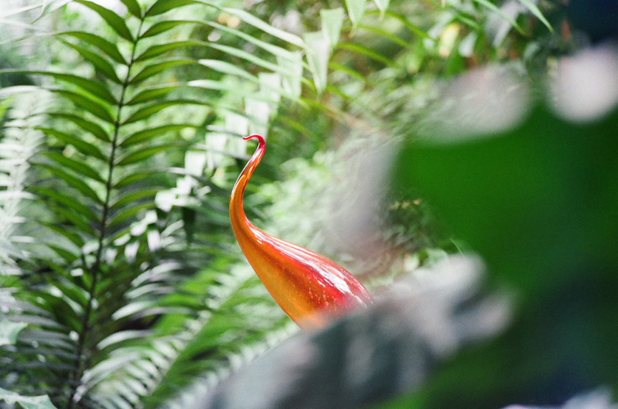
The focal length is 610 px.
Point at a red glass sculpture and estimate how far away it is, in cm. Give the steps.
Pixel: (293, 266)
Edges: (232, 190), (335, 316)
Size in pixels = √((335 − 232)² + (316 − 190)²) = 163 px
Physical size ≈ 36.0 cm
Distance = focal length × physical size ÷ size in pixels = 610 × 36.0 ÷ 163 = 134.7 cm
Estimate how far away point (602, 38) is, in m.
0.74
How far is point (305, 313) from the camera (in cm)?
135.3
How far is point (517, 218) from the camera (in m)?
0.70
